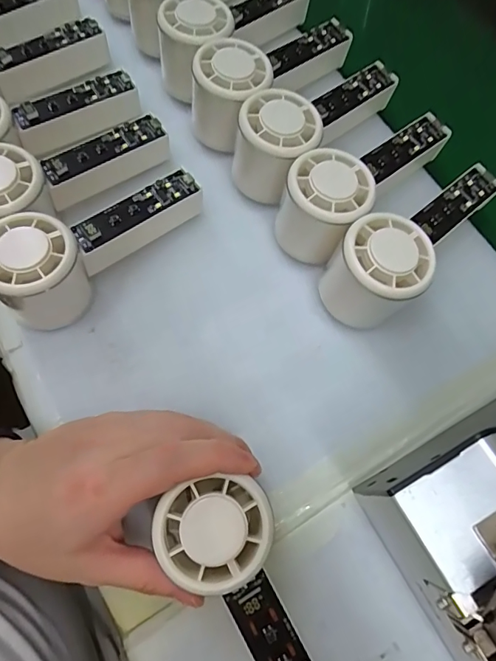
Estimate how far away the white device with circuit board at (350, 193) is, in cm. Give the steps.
Endpoints: (287, 253), (430, 113)
Physical span ≈ 14.3 cm
Span in the image = √((430 − 287)² + (253 − 113)²) = 200 px
Focal length ≈ 440 px
Distance = focal length × physical span ÷ span in the image = 440 × 14.3 ÷ 200 = 31.5 cm
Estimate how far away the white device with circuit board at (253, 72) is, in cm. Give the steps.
Endpoints: (195, 135), (339, 21)
Physical span ≈ 14.4 cm
Span in the image = √((339 − 195)² + (135 − 21)²) = 184 px
Distance = focal length × physical span ÷ span in the image = 440 × 14.4 ÷ 184 = 34.4 cm
